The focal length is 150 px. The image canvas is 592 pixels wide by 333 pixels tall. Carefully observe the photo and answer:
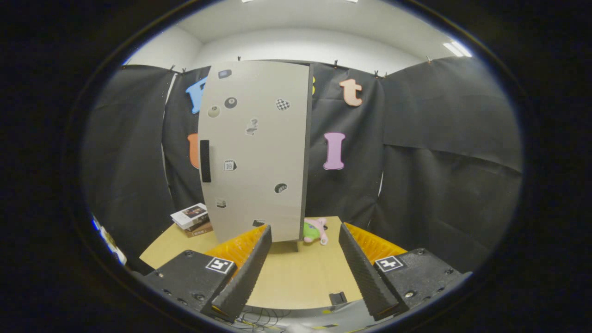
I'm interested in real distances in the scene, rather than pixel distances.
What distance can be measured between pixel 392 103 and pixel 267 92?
3.432ft

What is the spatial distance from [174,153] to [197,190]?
396 millimetres

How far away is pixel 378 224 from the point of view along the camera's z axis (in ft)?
3.724

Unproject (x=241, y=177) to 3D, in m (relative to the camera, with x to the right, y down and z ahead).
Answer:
(-0.196, 0.020, 0.478)

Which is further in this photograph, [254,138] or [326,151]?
[326,151]

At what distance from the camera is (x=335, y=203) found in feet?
3.904

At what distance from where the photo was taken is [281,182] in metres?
0.521

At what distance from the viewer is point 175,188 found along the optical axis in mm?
942

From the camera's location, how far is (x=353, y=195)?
118.6 cm

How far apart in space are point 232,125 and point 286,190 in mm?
312

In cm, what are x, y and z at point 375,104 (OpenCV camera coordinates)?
(62.8, -65.5, 103.6)

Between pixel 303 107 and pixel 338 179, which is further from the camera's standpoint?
pixel 338 179

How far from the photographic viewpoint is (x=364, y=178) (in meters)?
1.155

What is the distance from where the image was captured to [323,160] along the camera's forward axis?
3.588 feet

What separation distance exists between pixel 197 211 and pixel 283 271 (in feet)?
2.113

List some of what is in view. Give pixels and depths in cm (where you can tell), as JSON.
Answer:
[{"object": "shoe cabinet", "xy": [256, 148], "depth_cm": 46.7}, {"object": "plush toy", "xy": [316, 231], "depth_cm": 74.0}, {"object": "dark handle", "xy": [205, 160]}, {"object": "wooden table", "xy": [296, 282], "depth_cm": 43.3}]

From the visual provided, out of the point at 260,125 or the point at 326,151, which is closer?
the point at 260,125

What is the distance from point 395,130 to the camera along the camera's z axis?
95.1 centimetres
